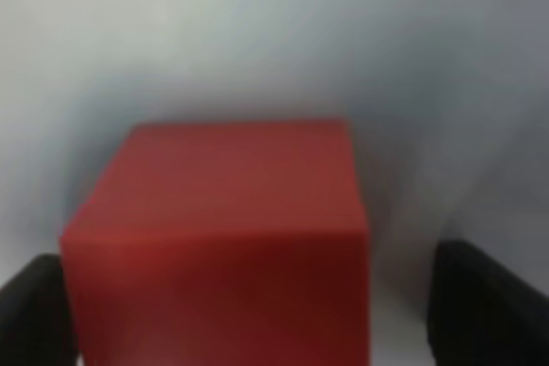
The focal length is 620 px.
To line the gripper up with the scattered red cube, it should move 0.2 inches left and 1.2 inches up.
